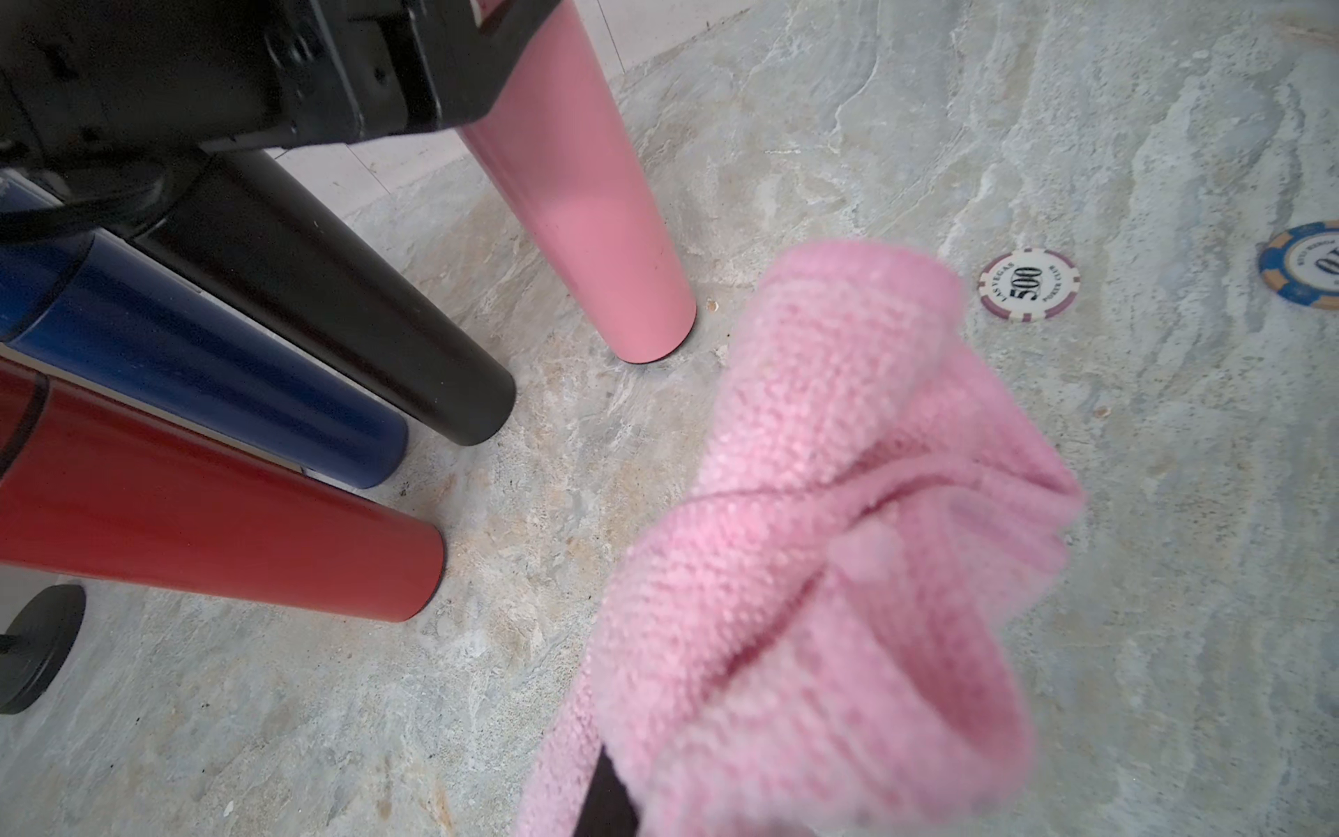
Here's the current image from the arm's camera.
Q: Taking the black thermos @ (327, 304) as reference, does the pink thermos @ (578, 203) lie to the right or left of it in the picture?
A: right
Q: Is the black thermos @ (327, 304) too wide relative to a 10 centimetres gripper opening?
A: No.
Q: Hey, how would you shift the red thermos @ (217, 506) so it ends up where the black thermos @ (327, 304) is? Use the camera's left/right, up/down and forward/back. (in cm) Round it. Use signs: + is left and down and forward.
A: -3, -9, 3
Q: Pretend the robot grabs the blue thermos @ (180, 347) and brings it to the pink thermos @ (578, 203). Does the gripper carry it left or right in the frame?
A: right
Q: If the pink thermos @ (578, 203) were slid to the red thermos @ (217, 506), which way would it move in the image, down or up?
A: down
